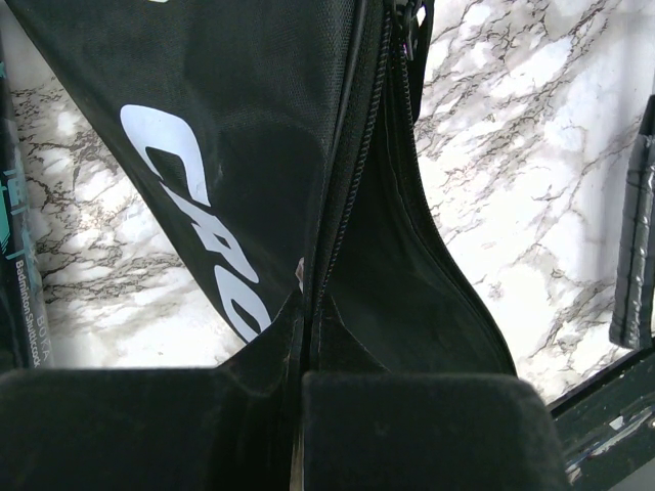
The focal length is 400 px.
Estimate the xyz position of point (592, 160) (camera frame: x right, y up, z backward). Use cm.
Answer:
(21.9, 7.5, -33.1)

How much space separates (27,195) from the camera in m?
0.230

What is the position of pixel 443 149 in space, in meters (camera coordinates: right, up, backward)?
(0.085, 0.075, -0.300)

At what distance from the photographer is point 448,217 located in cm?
31.4

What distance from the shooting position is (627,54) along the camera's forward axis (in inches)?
12.46

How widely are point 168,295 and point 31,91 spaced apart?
5.79 inches

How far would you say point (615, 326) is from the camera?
13.66 inches

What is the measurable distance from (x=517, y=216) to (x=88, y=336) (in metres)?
0.336

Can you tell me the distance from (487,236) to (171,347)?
0.848 feet

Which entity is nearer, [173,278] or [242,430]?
[242,430]

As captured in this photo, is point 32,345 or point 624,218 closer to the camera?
point 32,345

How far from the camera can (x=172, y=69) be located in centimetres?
17.3

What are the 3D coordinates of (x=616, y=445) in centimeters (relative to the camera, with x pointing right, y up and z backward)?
(29.9, -20.4, -41.4)

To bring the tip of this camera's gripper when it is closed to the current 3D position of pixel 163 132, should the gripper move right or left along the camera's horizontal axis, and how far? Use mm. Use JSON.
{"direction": "left", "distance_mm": 72}

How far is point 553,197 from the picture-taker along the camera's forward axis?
33.1 centimetres

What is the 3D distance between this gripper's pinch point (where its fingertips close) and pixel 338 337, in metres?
0.051

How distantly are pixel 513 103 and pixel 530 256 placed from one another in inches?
4.96

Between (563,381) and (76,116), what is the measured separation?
17.86 inches

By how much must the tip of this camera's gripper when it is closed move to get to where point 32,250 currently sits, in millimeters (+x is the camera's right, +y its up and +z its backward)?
(-166, 19, -79)

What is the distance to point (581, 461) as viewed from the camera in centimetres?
40.9

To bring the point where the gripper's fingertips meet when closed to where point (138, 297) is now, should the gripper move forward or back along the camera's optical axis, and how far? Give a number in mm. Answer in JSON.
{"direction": "forward", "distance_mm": 125}

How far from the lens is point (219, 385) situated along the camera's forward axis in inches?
1.54

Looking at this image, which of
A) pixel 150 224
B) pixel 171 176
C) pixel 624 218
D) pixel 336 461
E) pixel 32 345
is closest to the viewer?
pixel 336 461

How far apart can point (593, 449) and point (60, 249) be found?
515 mm

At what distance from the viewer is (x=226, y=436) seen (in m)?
0.042

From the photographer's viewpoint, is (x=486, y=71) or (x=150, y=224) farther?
(x=486, y=71)

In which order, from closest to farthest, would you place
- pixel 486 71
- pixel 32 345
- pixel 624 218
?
pixel 32 345
pixel 486 71
pixel 624 218
